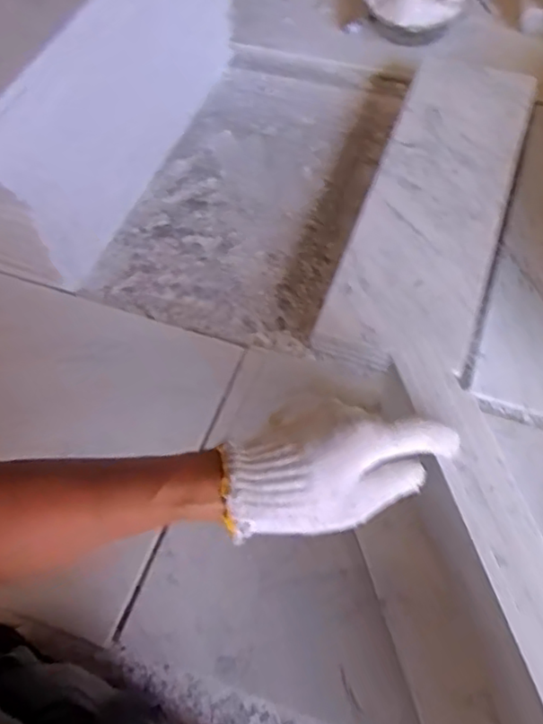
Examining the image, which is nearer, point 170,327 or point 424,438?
point 424,438

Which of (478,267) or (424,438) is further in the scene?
(478,267)

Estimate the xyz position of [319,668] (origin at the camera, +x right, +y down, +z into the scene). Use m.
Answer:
(0.044, 0.261, 0.557)

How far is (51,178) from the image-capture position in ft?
2.254

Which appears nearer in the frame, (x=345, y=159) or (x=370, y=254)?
(x=370, y=254)

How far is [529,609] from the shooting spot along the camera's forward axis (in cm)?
38.5

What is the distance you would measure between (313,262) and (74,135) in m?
0.304

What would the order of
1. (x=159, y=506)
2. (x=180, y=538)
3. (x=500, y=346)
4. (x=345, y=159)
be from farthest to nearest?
(x=345, y=159)
(x=500, y=346)
(x=180, y=538)
(x=159, y=506)

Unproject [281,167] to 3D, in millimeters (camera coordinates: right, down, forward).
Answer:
(14, -263, 822)

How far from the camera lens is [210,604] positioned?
1.910ft

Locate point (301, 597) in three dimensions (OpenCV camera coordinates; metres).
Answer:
(0.029, 0.208, 0.578)

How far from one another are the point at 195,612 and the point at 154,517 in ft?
0.767

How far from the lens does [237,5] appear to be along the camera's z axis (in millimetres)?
975

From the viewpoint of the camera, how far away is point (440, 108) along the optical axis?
0.760 meters

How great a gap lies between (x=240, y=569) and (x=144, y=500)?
0.238 m

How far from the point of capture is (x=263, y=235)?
0.770 meters

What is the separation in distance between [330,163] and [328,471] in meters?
0.556

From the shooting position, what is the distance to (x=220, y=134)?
87.3cm

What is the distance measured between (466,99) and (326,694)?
692 mm

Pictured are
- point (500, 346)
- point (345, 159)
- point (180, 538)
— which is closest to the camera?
point (180, 538)

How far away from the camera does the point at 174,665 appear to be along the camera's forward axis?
569 mm

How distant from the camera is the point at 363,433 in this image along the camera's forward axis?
381 mm

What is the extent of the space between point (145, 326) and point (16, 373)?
141 millimetres
